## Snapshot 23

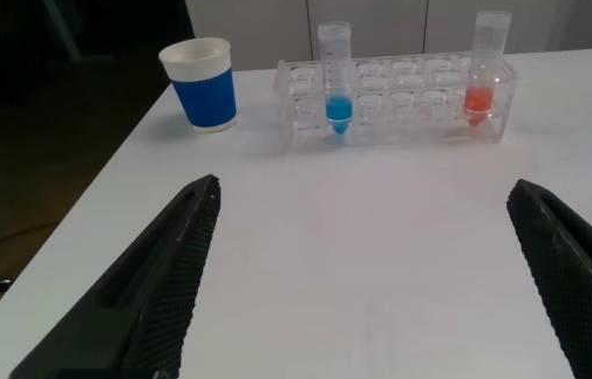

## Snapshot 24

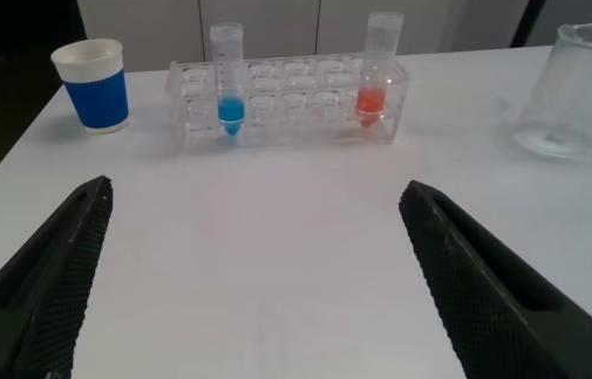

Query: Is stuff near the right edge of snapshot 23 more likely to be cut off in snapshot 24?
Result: no
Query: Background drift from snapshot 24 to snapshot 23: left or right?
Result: right
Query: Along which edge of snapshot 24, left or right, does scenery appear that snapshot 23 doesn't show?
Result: right
